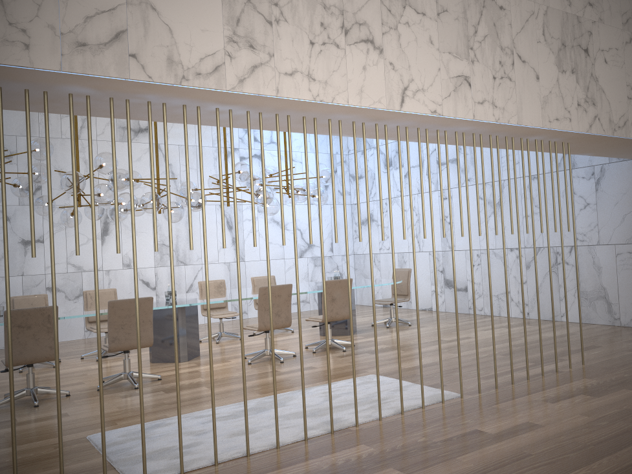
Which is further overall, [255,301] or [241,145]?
[241,145]

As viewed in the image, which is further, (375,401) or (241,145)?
(241,145)

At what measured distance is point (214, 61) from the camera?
12.2 ft

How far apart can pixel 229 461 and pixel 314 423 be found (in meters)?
0.89

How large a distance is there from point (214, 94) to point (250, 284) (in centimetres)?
906

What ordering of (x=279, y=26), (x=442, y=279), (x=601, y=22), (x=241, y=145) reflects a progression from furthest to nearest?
(x=241, y=145) → (x=442, y=279) → (x=601, y=22) → (x=279, y=26)

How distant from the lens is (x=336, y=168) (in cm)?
1411

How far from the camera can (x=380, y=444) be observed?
412 cm

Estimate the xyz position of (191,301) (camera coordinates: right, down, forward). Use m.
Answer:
(-1.62, 0.84, 7.51)

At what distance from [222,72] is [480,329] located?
22.4 ft

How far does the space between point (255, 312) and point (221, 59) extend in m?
9.40

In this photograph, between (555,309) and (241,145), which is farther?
(241,145)

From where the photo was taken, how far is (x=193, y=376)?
682 centimetres

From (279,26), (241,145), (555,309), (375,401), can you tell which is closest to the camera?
(279,26)

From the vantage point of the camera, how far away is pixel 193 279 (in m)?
12.0

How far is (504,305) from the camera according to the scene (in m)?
10.5

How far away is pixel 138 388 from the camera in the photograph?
20.8 feet

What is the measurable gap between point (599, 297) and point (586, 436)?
5.56m

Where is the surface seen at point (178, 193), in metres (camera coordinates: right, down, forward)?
(-1.99, -0.63, 8.36)

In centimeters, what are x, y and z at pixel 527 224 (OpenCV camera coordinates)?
(216, -13, 585)

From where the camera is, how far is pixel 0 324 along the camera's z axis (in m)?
6.02

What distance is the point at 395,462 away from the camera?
377 cm

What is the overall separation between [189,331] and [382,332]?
327 centimetres
